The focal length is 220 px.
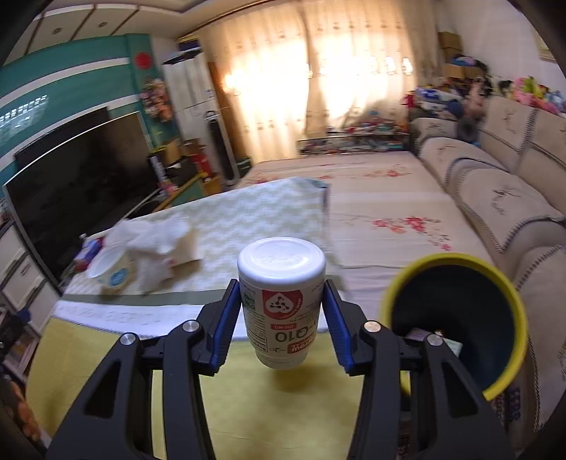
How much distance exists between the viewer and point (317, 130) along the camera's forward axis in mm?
2487

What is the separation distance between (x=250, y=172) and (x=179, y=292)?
2.22 metres

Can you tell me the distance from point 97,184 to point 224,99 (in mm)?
1885

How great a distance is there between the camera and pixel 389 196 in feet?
4.28

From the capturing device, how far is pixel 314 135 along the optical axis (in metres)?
2.52

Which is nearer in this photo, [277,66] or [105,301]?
[105,301]

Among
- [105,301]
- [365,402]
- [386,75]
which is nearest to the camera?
[365,402]

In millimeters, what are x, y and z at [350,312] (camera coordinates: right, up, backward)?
(31, -36, -88)

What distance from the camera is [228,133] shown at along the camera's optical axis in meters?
2.44

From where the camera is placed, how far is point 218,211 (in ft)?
1.33

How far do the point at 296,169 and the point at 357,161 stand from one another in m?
0.61

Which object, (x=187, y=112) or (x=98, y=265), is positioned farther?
(x=187, y=112)

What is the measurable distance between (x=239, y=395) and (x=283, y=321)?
0.360ft

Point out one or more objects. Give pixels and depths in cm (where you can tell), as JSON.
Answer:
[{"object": "yellow patterned tablecloth", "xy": [76, 360]}, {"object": "red label", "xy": [281, 308], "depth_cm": 10.1}]

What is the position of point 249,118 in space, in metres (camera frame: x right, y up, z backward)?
(-0.409, 1.469, -2.533)

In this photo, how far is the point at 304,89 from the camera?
2.20 metres

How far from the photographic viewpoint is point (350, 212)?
1.25 m

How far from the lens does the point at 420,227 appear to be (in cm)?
99.9
